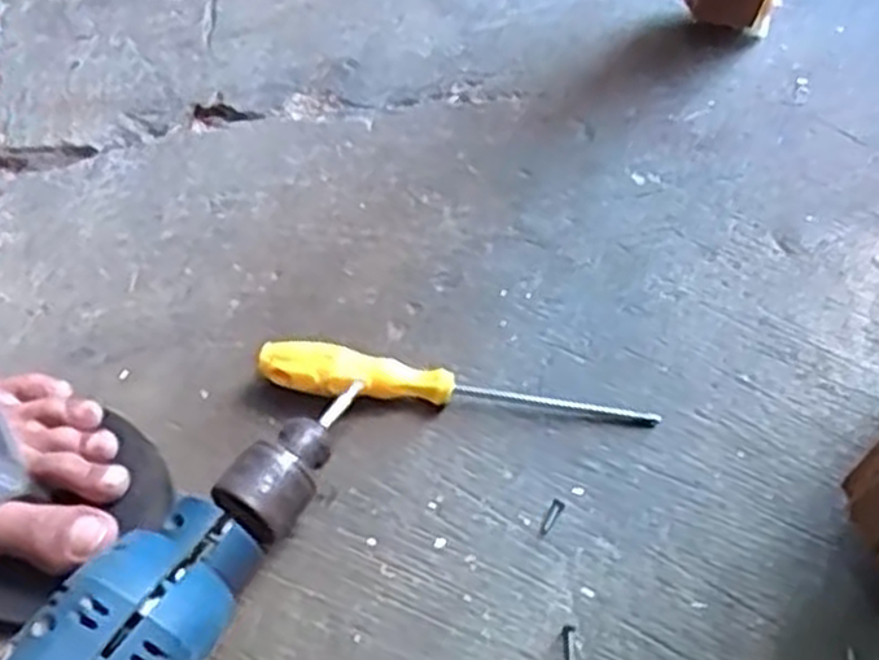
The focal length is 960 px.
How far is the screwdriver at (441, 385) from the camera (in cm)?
53.9
